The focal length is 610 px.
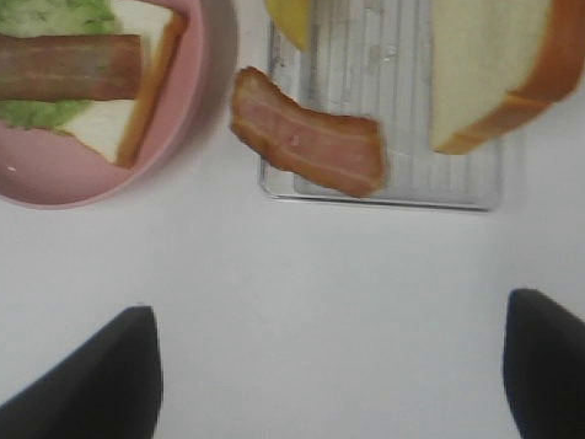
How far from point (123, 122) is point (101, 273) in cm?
10.3

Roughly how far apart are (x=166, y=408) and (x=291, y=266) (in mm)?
120

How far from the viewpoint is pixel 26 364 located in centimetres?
42.9

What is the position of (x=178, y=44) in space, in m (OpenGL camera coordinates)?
(-0.076, 0.117, -0.410)

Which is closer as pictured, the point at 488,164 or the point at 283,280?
the point at 488,164

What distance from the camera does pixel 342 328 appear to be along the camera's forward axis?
0.378m

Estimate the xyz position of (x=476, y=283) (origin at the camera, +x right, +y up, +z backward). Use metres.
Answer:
(0.108, -0.037, -0.360)

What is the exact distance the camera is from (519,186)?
357 millimetres

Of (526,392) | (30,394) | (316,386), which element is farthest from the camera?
(316,386)

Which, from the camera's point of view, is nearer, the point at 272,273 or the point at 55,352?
the point at 272,273

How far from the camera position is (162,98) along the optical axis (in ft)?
1.345

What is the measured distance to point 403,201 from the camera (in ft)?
1.221

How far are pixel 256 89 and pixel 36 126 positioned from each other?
170 mm

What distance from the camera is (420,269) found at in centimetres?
36.8

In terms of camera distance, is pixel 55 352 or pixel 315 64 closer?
pixel 315 64

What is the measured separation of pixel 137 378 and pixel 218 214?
0.295 m

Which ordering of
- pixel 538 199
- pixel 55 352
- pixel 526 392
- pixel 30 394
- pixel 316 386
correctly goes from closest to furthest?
pixel 30 394 < pixel 526 392 < pixel 538 199 < pixel 316 386 < pixel 55 352

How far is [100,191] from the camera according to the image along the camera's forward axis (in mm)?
403

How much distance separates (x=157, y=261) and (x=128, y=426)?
311 mm

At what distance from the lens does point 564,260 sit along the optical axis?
1.143 ft

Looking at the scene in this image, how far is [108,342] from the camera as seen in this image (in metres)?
0.102

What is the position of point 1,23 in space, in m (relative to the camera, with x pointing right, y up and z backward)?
(-0.195, 0.132, -0.420)
